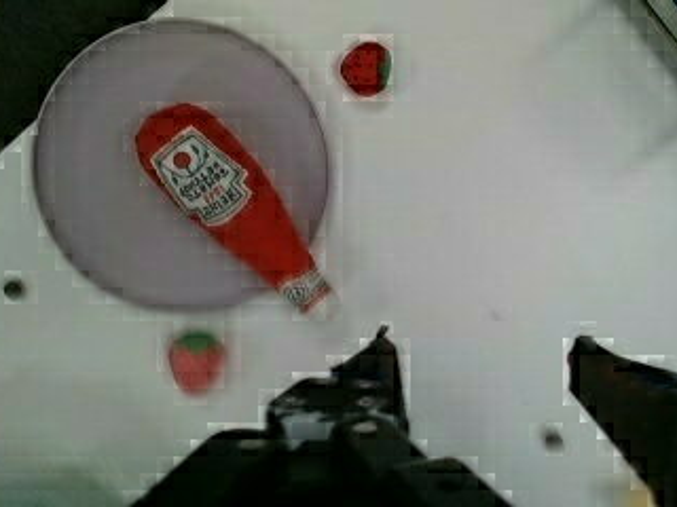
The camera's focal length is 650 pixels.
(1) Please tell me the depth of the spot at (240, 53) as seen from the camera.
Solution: 541mm
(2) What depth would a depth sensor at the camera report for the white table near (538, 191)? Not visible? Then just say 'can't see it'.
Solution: 560mm
